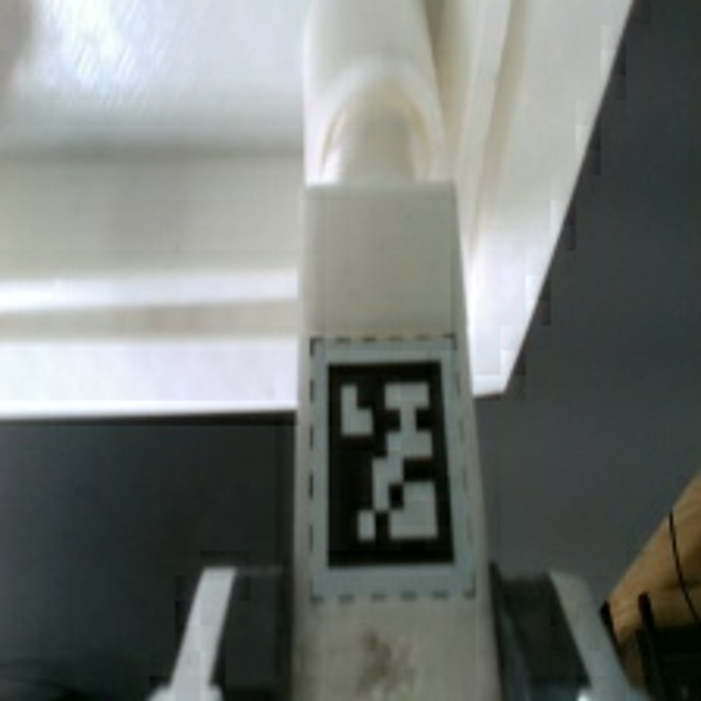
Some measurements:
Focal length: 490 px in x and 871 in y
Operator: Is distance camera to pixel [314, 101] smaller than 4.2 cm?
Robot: nope
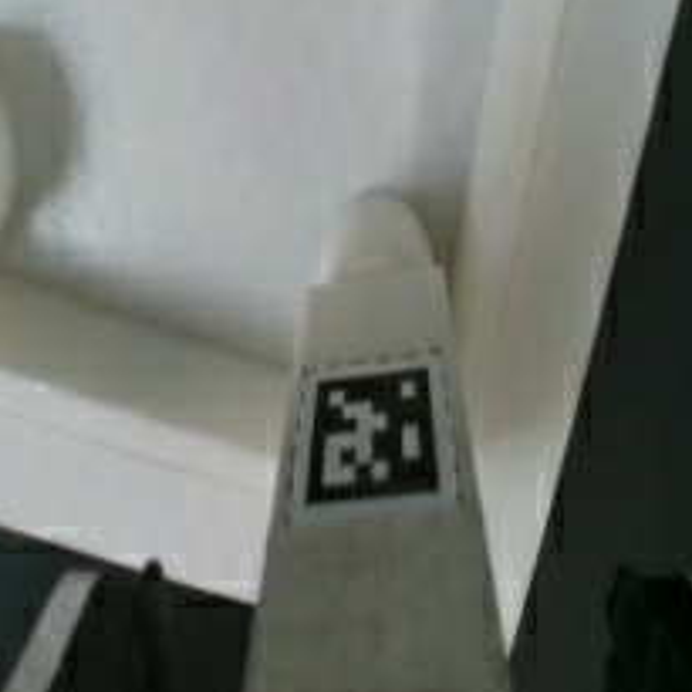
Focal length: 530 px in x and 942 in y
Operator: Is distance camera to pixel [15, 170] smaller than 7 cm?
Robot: nope
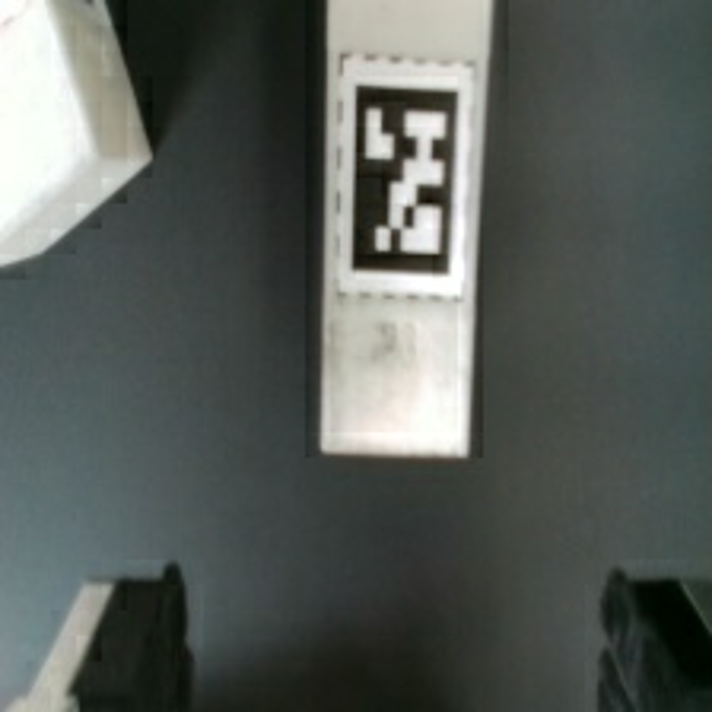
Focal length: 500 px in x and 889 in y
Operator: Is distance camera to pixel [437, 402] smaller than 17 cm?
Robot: yep
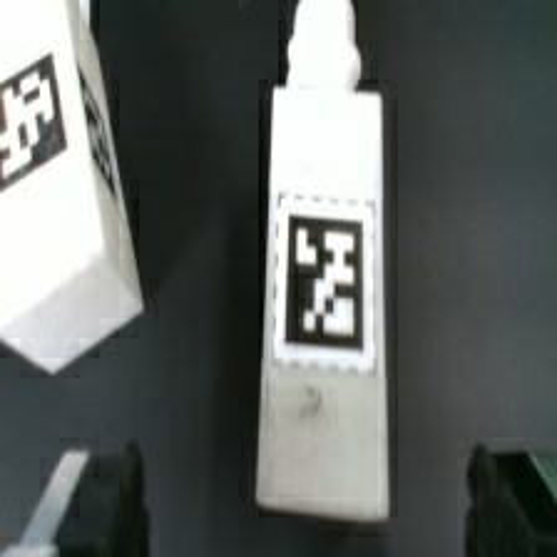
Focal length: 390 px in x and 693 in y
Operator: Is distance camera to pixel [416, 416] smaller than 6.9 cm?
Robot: nope
